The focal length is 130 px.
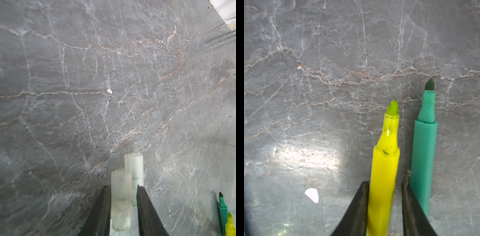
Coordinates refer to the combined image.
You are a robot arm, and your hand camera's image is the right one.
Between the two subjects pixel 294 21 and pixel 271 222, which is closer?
pixel 294 21

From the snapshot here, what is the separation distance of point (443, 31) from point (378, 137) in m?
0.080

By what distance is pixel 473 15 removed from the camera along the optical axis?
0.074 meters

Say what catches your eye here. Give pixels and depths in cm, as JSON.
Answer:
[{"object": "uncapped green pen", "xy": [423, 143], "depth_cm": 8.1}, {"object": "uncapped yellow pen", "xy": [386, 159], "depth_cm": 7.5}]

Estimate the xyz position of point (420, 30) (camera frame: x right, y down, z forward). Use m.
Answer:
(0.038, -0.054, 0.080)

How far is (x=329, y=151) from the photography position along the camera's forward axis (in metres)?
0.102

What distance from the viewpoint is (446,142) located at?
0.093 m

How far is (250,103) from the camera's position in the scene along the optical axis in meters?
0.100

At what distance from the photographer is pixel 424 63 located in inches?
3.29

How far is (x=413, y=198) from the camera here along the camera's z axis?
76mm

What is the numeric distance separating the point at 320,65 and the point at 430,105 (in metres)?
0.074

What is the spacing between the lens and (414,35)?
0.081 meters

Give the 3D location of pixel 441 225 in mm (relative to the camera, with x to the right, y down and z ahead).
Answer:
(68, 86, 107)

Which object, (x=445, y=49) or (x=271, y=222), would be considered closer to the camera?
(x=445, y=49)

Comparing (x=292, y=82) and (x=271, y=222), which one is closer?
(x=292, y=82)

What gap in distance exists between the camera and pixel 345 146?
10.0 cm

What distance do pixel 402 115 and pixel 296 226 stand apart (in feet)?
0.379
